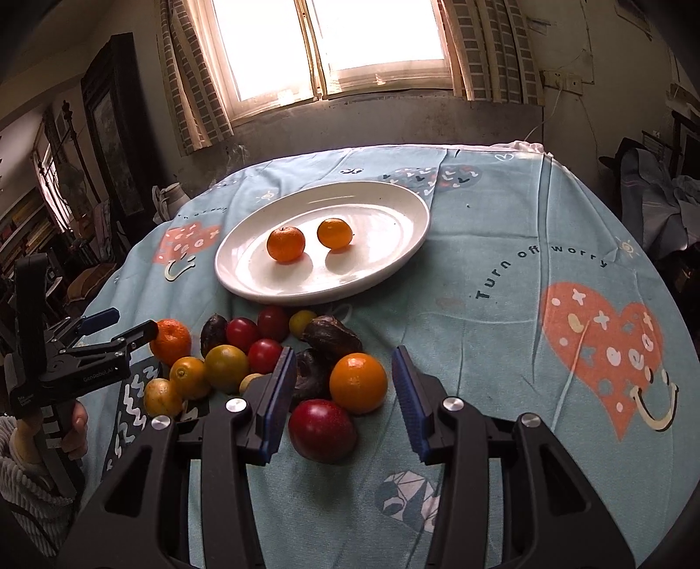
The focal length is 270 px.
checking depth order, the point at (235, 197) or the red plum at pixel (321, 430) nearer the camera?
a: the red plum at pixel (321, 430)
b: the point at (235, 197)
a
Measure how much further back the table at pixel (502, 332) is relative to the orange at pixel (358, 383).
0.024 m
Based on this photo, what's the distance between the white plate at pixel (393, 267) and the red plum at pixel (321, 430)?
a: 0.293 m
b: 0.140 m
b
How much distance lies between the point at (235, 197) and the table at pixel (502, 332), point to point?
a: 0.488 m
b: 0.749 m
c: 1.149 m
a
is the point at (251, 317) nearer to camera compared to the white plate at pixel (393, 267)
a: No
b: Yes
a
Taking 0.14 m as the threshold, is the point at (174, 306) beyond it from the camera?
a: Yes
b: No
a
Camera-to-point at (226, 113) range?
a: 0.976 m
b: 1.606 m
a
